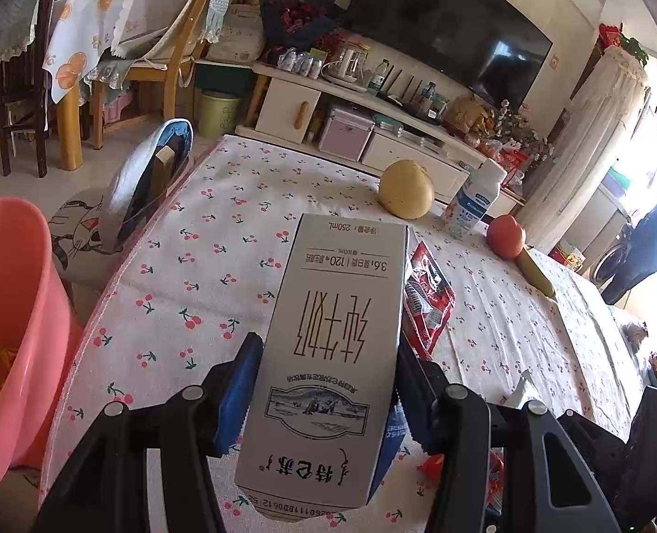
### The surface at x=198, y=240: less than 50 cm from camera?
Yes.

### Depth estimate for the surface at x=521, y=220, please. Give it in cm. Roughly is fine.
158 cm.

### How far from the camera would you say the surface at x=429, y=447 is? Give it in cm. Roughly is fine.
6 cm.

